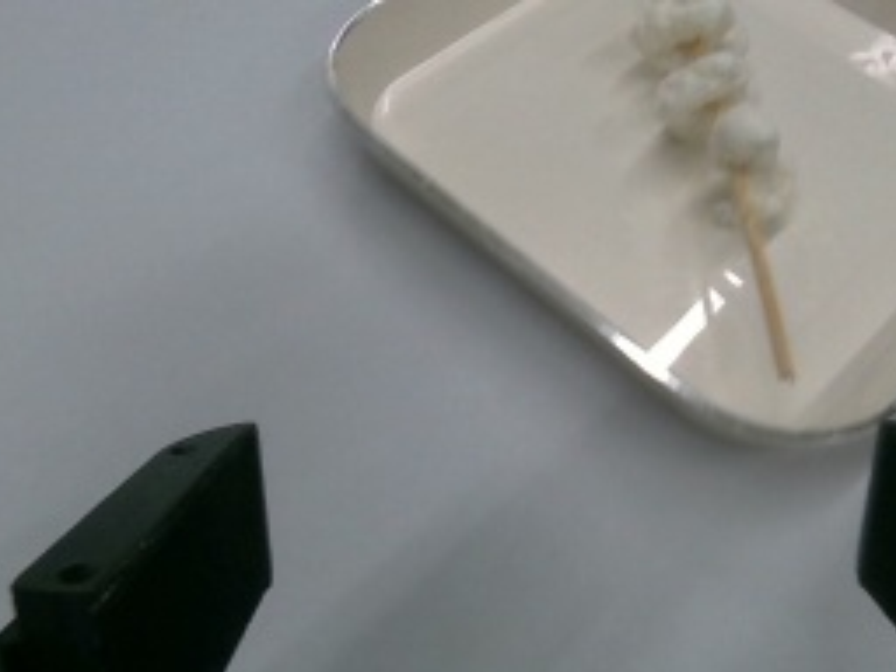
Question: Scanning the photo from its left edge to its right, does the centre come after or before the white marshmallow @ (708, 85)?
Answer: before

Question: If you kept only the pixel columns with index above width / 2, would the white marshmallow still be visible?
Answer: yes

